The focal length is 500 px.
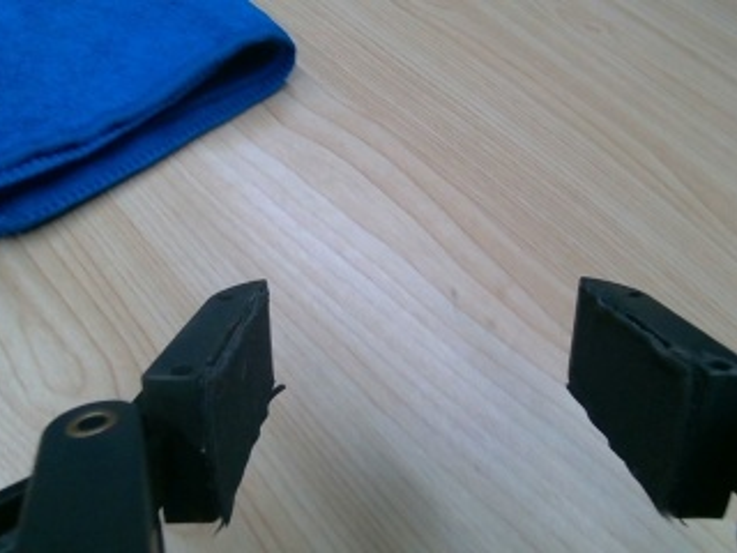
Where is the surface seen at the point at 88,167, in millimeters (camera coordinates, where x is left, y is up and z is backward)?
(93, 36, -168)

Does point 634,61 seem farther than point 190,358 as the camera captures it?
Yes

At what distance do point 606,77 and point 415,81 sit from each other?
0.11 m

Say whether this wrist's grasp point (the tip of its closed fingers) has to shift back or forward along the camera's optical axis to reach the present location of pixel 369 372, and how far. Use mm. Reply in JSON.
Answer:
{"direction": "forward", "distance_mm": 41}

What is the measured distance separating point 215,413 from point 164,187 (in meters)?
0.13

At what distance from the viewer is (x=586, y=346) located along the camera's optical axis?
0.09m

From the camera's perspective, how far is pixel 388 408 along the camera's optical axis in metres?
0.15

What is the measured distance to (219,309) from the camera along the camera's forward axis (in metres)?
0.09

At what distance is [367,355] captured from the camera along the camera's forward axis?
156 millimetres

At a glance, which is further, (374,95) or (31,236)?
(374,95)

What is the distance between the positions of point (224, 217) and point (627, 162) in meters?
0.18

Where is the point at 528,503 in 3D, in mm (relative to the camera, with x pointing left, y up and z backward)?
(-45, -64, -141)

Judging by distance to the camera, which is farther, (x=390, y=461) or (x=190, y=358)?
(x=390, y=461)

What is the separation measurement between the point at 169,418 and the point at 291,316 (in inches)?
3.61

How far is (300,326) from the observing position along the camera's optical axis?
0.16 m

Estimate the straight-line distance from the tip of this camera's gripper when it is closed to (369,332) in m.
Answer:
0.05

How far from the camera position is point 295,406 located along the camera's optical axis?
14.4 centimetres

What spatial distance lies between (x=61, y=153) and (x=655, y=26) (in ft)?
1.04

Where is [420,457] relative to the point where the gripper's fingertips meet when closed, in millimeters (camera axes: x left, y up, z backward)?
(-4, -45, -30)

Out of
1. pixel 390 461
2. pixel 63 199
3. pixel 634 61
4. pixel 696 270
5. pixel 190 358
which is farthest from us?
pixel 634 61

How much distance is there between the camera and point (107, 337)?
0.14 metres

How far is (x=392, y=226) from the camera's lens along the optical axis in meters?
0.18

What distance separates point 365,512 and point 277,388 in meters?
0.04

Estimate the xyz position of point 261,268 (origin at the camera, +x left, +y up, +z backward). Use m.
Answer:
(0.035, 0.003, -0.165)

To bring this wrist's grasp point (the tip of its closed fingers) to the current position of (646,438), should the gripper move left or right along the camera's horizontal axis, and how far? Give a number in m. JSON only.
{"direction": "right", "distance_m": 0.031}

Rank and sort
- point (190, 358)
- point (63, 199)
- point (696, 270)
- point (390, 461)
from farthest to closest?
point (696, 270), point (63, 199), point (390, 461), point (190, 358)

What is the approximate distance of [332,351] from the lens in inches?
6.09
